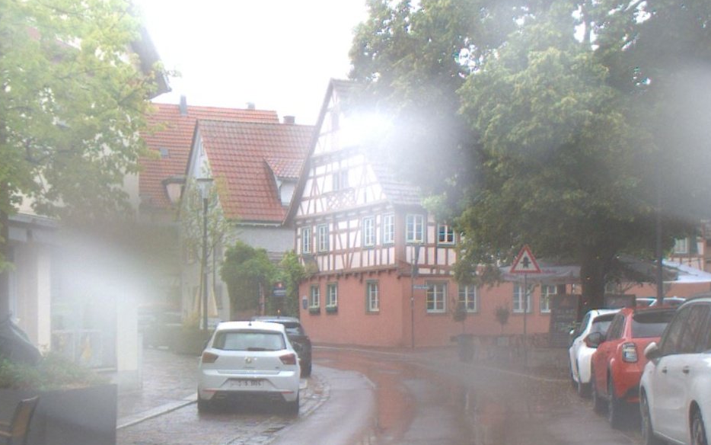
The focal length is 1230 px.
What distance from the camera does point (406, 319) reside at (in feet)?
160

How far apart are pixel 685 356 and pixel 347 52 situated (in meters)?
19.6

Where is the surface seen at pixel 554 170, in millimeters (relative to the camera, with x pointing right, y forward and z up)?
(4018, 25367, 988)

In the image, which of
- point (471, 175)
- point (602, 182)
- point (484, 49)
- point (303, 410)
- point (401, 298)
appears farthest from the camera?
point (401, 298)

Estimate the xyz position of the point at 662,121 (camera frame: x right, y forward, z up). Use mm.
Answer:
(6378, 26299, 1981)

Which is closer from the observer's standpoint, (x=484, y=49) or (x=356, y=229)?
(x=484, y=49)

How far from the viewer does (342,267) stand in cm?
5289

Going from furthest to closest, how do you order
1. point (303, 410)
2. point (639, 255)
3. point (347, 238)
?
point (347, 238), point (639, 255), point (303, 410)

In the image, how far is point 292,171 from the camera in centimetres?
6591

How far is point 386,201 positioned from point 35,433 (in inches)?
1563

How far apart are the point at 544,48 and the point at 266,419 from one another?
1157cm

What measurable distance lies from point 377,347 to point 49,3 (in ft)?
117

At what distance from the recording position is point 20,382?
32.7ft

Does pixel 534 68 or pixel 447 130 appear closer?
pixel 534 68

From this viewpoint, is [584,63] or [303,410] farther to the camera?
[584,63]

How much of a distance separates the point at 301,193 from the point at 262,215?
858cm

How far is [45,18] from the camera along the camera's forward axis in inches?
407

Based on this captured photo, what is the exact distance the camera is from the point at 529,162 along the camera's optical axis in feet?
85.5

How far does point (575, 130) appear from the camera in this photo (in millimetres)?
24445

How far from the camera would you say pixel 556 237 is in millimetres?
34003

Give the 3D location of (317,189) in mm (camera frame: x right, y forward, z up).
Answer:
(-1708, 54779, 1388)

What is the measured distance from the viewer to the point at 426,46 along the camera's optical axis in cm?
2997

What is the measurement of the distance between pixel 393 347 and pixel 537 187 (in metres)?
21.7
